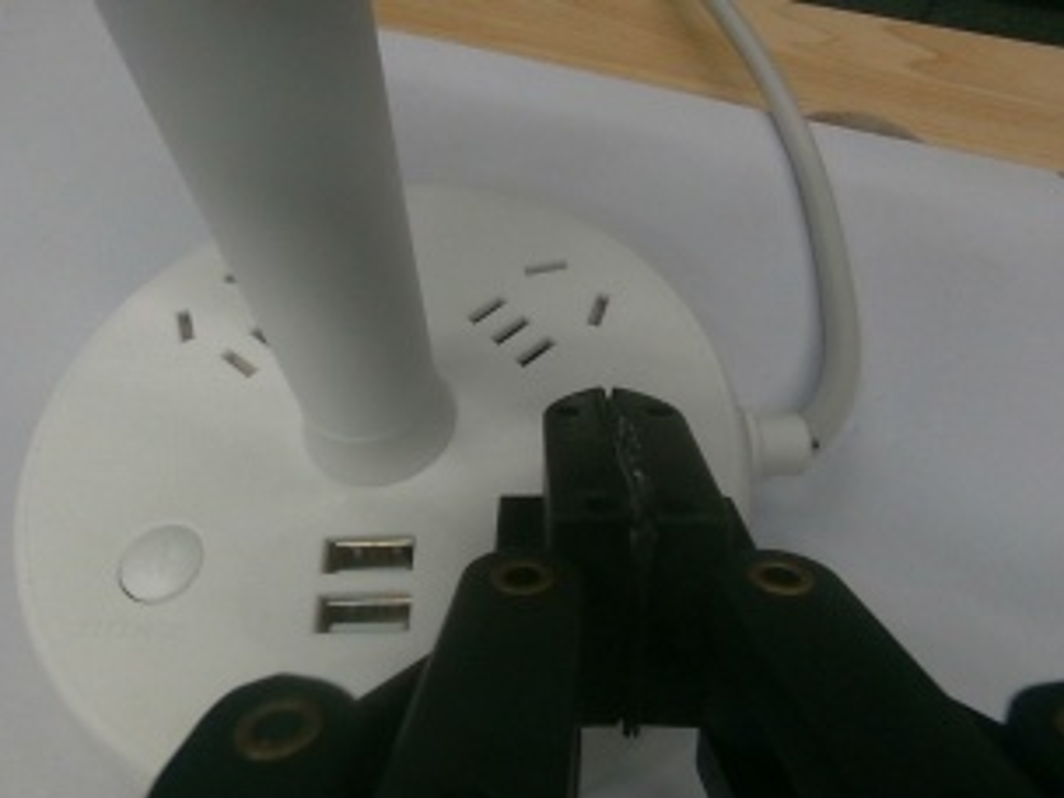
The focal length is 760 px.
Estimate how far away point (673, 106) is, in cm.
21.5
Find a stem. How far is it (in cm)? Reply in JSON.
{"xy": [281, 211], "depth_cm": 7.6}
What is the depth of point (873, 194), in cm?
19.3
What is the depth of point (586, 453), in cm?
8.8
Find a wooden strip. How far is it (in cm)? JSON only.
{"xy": [911, 78], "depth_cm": 25.4}
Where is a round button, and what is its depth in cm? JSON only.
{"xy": [162, 565], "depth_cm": 11.0}
